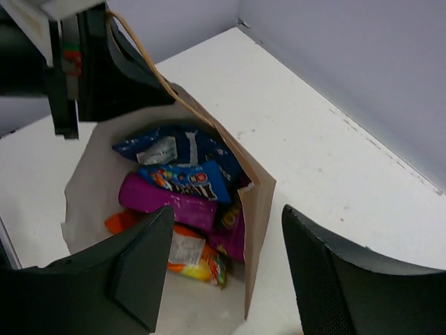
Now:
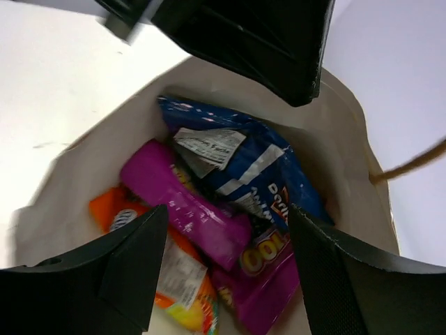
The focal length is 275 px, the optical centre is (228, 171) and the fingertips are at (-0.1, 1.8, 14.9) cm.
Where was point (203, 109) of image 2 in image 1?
[141, 136]
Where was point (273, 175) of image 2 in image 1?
[202, 149]
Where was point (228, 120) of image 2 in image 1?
[156, 134]
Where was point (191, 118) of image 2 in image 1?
[138, 145]
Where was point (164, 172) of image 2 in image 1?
[149, 188]
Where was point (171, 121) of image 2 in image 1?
[129, 154]
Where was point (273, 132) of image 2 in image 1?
[183, 124]
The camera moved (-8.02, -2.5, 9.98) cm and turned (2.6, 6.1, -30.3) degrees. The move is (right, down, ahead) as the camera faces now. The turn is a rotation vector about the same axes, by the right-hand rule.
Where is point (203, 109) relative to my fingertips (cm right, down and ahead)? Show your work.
Match in image 1: (141, 136)
Lens distortion: small
With the camera's turn undone = (141, 136) rotated by (-2.6, -6.1, 30.3) degrees = (137, 99)
Parallax in x = 137 - 203 = -66 px
Pixels from centre = 137 - 228 = -91 px
Depth = (focal length · move right - pixels from centre · move ahead) / parallax = (275 · (-8.02) - (-91) · 9.98) / (-66) = (-2205.5 - (-908.18)) / (-66) = -1297.32 / (-66) = 19.7 cm
Right of the camera = (x - centre x) · depth / focal length = (203 - 228) · 19.7 / 275 = -1.8 cm
Down from the camera = (y - centre y) · depth / focal length = (109 - 171) · 19.7 / 275 = -4.4 cm
Offset = (right, down, depth) - fingertips = (-1.8, -4.4, 19.7) - (-0.1, 1.8, 14.9) = (-1.7, -6.2, 4.8) cm
Is that point where the fingertips would close? no
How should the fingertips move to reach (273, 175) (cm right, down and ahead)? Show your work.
Match in image 1: (202, 149)
Lens distortion: small
With the camera's turn undone = (202, 149) rotated by (-2.6, -6.1, 30.3) degrees = (185, 143)
Parallax in x = 185 - 273 = -88 px
Pixels from centre = 185 - 228 = -43 px
Depth = (focal length · move right - pixels from centre · move ahead) / parallax = (275 · (-8.02) - (-43) · 9.98) / (-88) = (-2205.5 - (-429.14)) / (-88) = -1776.36 / (-88) = 20.2 cm
Right of the camera = (x - centre x) · depth / focal length = (273 - 228) · 20.2 / 275 = 3.3 cm
Down from the camera = (y - centre y) · depth / focal length = (175 - 171) · 20.2 / 275 = 0.3 cm
Offset = (right, down, depth) - fingertips = (3.3, 0.3, 20.2) - (-0.1, 1.8, 14.9) = (3.4, -1.5, 5.3) cm
Is that point where the fingertips would close? no
